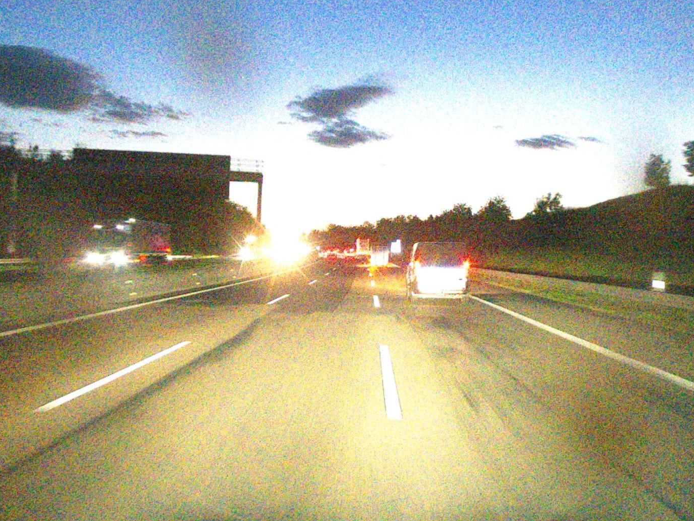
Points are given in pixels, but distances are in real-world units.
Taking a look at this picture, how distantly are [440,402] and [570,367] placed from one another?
11.8ft

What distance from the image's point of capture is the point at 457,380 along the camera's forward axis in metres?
10.4

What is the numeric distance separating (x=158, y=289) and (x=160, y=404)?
23.4 meters

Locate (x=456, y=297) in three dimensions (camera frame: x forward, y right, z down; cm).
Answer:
(2612, 351, 114)

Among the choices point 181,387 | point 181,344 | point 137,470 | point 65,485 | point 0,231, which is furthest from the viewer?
point 0,231

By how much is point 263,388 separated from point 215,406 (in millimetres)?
1232

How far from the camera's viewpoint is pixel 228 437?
720cm

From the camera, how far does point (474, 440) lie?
7.09 meters

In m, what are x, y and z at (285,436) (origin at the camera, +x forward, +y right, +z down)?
(7.11, -0.53, 1.45)

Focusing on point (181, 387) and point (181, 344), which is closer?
point (181, 387)

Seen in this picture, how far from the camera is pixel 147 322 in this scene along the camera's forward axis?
18740 millimetres

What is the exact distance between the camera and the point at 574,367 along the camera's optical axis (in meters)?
11.6

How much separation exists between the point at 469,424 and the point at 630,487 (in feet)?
7.27

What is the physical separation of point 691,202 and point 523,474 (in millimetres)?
65853

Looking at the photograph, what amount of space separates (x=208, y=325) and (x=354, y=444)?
11583 millimetres

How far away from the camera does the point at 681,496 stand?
5.32 meters

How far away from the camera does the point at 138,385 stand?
976 cm

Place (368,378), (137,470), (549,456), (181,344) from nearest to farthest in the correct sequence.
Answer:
1. (137,470)
2. (549,456)
3. (368,378)
4. (181,344)

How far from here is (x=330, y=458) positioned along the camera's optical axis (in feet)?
20.7

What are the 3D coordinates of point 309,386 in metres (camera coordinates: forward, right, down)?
(9.82, -0.44, 1.43)

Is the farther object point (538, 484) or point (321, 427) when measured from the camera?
point (321, 427)

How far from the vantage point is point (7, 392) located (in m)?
9.18
